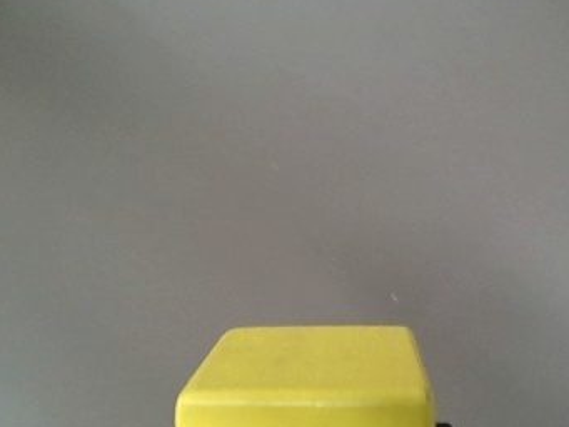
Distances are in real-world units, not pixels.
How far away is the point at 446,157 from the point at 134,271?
287 millimetres

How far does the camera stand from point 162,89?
0.545 meters

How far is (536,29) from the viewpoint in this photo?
0.480 metres

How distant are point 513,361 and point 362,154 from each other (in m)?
0.221

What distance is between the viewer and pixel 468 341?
542 millimetres

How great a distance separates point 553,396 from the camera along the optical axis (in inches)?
21.16

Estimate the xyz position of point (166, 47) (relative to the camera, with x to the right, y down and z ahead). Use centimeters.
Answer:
(-9.4, -13.4, 53.7)

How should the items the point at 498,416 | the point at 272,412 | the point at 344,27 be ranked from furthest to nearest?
1. the point at 498,416
2. the point at 344,27
3. the point at 272,412

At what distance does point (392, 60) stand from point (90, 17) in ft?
0.808

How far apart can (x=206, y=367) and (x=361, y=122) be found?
1.296 ft

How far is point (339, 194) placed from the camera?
53.6 centimetres

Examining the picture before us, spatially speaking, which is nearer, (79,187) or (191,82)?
(191,82)

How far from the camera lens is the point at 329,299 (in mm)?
557

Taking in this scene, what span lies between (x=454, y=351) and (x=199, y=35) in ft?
1.112

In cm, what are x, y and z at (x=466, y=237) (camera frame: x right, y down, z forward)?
(15.1, 2.0, 52.3)

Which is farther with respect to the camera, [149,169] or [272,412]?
[149,169]

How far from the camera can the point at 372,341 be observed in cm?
16.5

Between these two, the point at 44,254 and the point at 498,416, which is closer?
the point at 498,416

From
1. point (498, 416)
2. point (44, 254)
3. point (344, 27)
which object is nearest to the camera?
point (344, 27)

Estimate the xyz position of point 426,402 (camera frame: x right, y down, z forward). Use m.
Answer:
(0.028, 0.038, 0.126)

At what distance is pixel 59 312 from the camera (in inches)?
23.86

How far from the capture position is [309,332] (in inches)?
6.89

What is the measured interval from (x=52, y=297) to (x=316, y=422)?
1.713 feet
